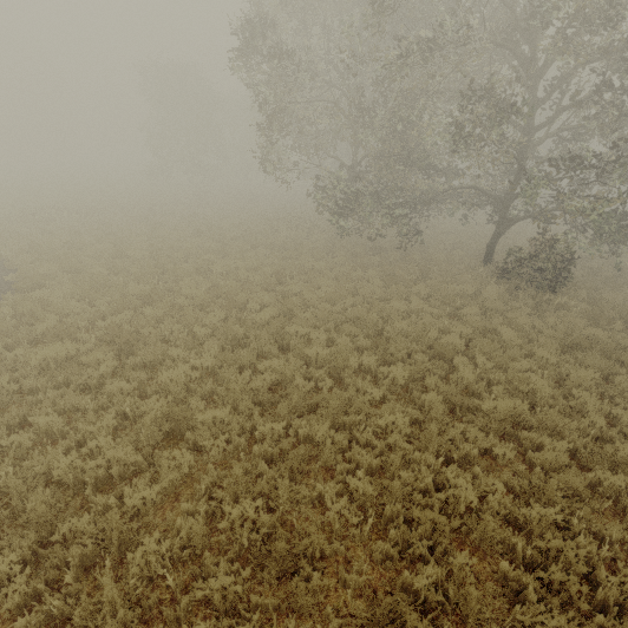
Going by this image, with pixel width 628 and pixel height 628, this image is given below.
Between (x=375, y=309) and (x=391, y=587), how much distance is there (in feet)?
26.8

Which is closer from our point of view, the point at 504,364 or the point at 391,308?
the point at 504,364

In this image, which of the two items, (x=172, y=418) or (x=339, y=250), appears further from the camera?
(x=339, y=250)

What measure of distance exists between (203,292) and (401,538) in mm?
9996

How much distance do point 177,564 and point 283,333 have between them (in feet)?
20.9

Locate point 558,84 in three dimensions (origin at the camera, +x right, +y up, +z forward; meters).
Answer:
(9.11, 8.51, 14.48)

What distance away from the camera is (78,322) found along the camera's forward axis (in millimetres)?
10301

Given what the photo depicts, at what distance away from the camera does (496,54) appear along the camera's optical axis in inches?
696

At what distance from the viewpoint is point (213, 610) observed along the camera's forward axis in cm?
426

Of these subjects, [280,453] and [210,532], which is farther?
[280,453]

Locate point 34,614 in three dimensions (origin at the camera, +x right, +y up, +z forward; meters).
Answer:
(-3.01, -3.24, 3.92)

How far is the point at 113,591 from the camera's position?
12.6 feet

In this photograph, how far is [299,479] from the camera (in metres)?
5.78

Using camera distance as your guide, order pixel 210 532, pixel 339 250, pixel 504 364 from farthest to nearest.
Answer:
pixel 339 250
pixel 504 364
pixel 210 532

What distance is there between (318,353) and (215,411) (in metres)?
3.70

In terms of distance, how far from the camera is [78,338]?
9.51 meters

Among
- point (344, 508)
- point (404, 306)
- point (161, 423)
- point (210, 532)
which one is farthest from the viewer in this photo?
point (404, 306)

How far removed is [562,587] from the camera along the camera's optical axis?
441 cm

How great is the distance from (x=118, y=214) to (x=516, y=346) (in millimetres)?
24423

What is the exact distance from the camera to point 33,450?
6.35 metres

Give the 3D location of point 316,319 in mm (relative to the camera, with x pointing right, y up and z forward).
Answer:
(83, -185, 11362)
